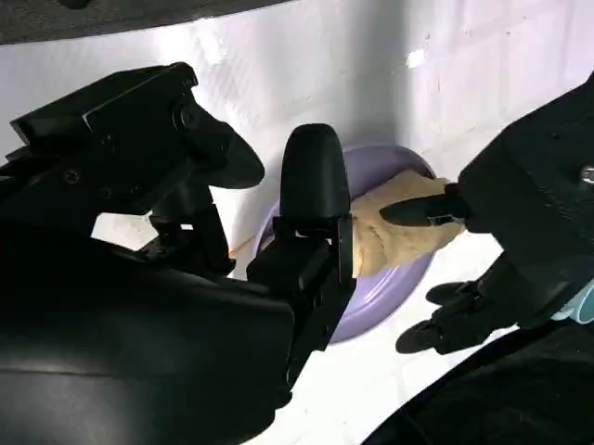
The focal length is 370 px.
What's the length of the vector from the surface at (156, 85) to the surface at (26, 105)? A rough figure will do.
Around 15cm.
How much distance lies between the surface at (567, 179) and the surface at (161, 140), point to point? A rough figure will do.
Close to 12cm.
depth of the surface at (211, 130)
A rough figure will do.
Somewhere near 9cm.
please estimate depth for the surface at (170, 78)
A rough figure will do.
Close to 8cm.
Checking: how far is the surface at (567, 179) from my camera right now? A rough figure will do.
Somewhere near 12cm.
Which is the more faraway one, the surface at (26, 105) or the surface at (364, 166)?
Probably the surface at (364, 166).
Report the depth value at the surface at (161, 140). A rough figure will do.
Looks like 8cm.
